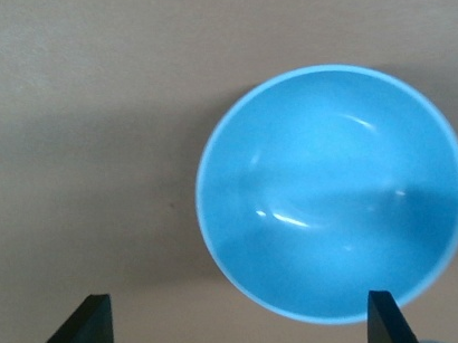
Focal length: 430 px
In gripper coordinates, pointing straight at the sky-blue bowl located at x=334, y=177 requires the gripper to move up.
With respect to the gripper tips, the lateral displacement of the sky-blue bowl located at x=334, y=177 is 4.9 centimetres right.
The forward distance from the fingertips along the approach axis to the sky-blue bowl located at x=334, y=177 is 9.9 centimetres.
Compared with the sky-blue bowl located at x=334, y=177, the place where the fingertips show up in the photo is lower.
